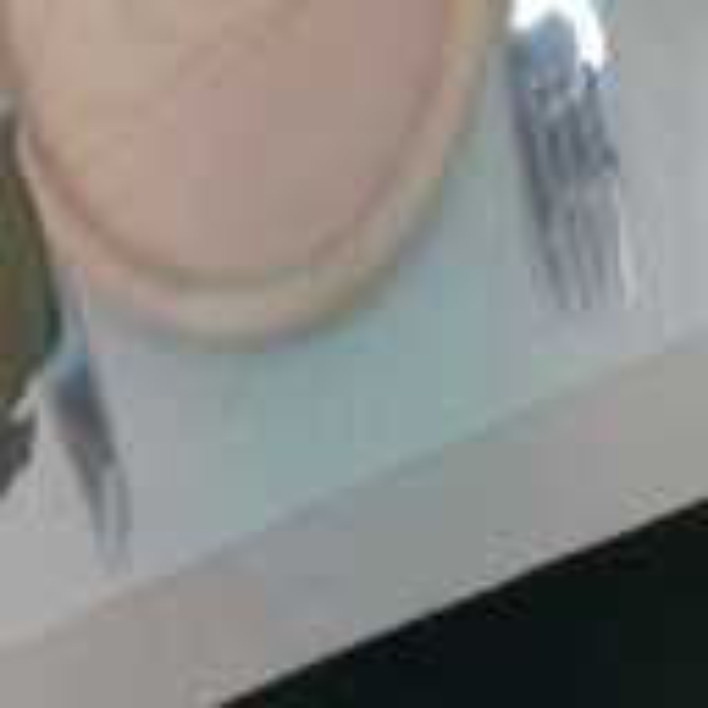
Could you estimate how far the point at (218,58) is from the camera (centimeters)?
17.8cm
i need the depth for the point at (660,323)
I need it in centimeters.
19.5cm
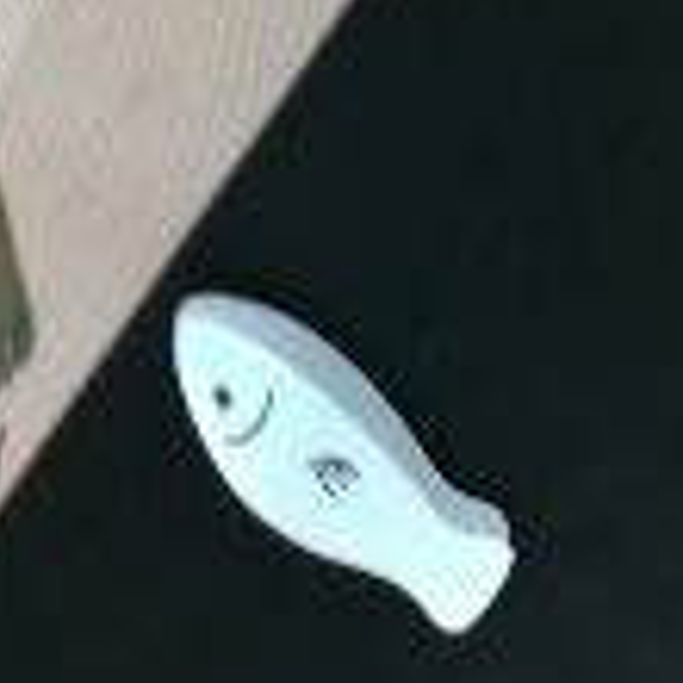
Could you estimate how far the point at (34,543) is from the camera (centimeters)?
18.7cm
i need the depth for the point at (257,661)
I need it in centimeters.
20.1cm
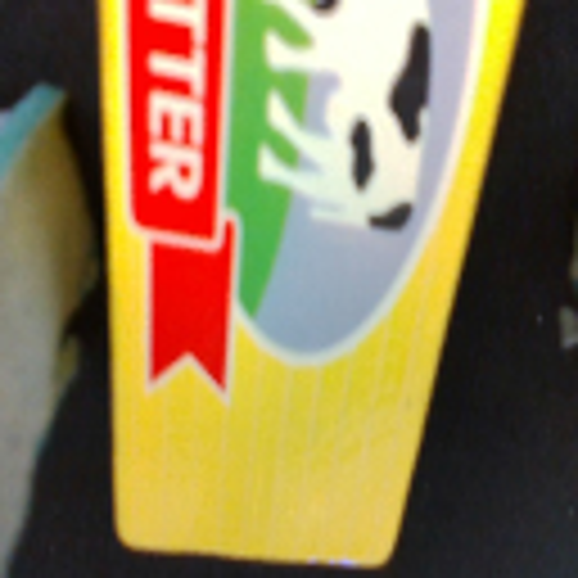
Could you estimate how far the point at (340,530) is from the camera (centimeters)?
6.6cm
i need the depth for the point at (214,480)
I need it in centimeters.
6.3cm
